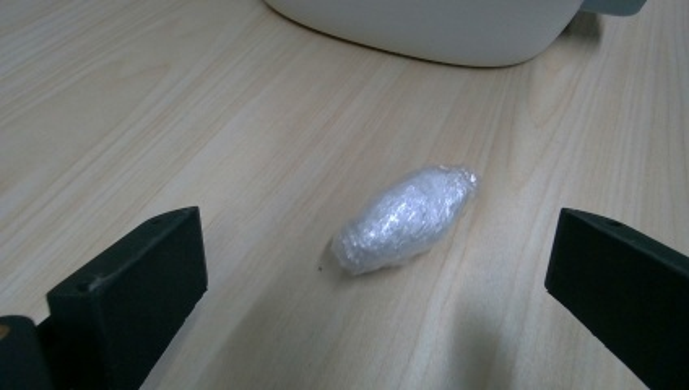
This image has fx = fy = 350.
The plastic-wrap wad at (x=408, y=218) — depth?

~11.2 cm.

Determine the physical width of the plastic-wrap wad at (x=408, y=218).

~2.3 cm.

